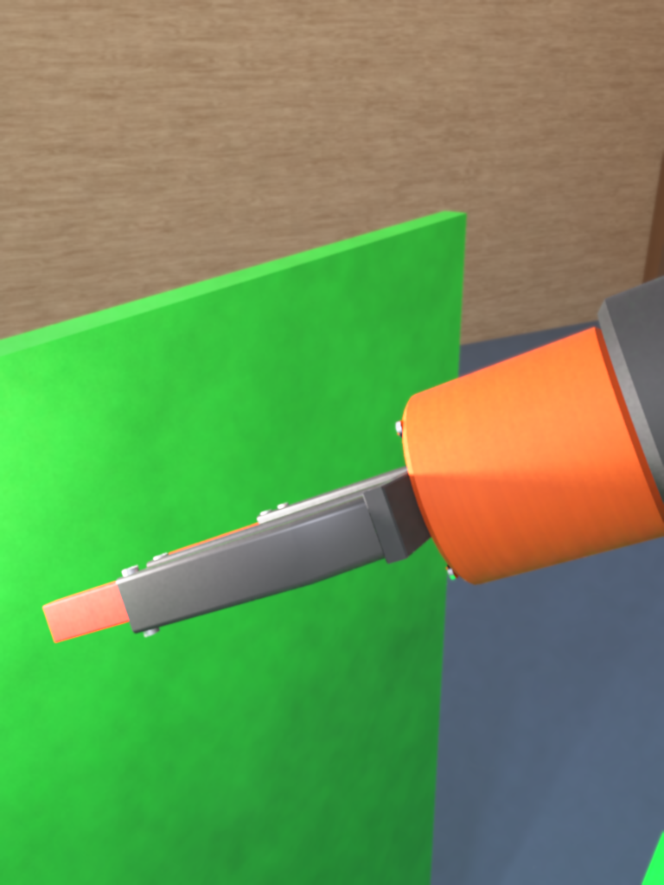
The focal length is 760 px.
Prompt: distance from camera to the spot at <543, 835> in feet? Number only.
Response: 4.5

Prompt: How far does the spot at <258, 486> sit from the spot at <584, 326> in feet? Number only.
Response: 12.8

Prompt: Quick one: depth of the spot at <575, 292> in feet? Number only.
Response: 13.1

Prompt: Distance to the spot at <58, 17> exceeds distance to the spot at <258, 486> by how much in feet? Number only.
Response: 6.9

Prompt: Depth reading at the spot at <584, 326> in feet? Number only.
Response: 13.3

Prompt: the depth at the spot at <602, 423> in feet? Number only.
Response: 0.6

